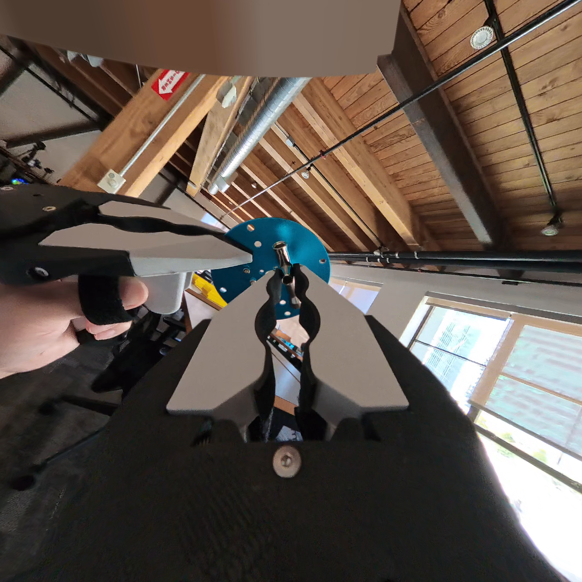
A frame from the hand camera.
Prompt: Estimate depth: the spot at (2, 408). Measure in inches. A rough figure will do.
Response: 40 in

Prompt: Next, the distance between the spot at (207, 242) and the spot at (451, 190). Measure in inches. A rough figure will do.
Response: 125 in

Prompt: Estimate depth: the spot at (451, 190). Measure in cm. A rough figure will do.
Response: 257 cm

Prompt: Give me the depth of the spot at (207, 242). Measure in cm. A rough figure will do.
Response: 14 cm

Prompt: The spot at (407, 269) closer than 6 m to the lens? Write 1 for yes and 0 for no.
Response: 1

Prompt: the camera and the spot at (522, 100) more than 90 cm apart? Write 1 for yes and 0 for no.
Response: 1

